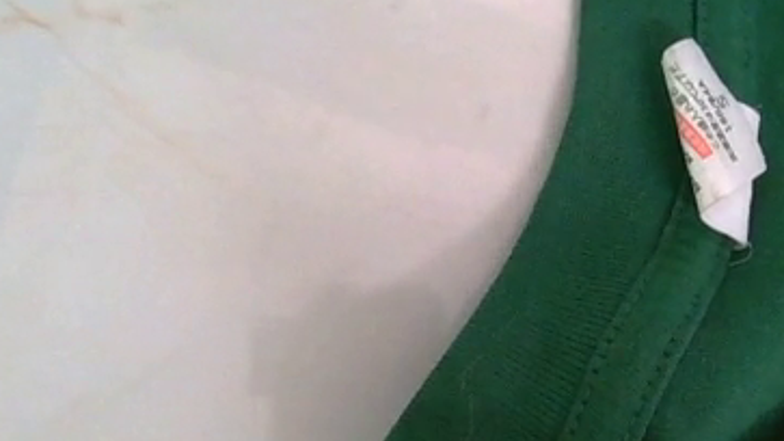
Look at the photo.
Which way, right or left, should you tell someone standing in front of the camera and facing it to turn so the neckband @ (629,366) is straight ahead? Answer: left
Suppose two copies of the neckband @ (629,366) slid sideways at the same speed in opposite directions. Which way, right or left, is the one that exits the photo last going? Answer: left
